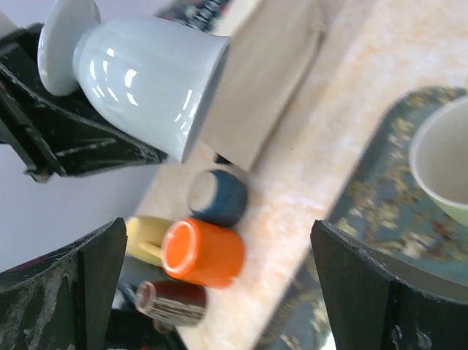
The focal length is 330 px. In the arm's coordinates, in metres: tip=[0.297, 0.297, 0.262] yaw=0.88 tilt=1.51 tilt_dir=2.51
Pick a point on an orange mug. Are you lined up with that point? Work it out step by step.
Orange mug: pixel (204, 248)
Where the gripper would land if lowered straight down: (411, 315)
Error right in the image ≈ -0.201 m
Error up in the image ≈ 0.106 m
Image right, in the arm's axes = (cos(yaw), sin(yaw)) = (cos(0.88), sin(0.88)) = (0.637, 0.771)
Image up, in the arm's axes = (-sin(yaw), cos(yaw)) = (-0.771, 0.637)
Move = error right × image right + error up × image up = -0.201 × (0.637, 0.771) + 0.106 × (-0.771, 0.637) = (-0.210, -0.087) m
New position = tip + move = (0.297, 0.297) + (-0.210, -0.087) = (0.087, 0.210) m
Distance to move = √((-0.210)² + (-0.087)²) = 0.227 m
Lined up (within 0.02 m)? 0.227 ≥ 0.02, so no
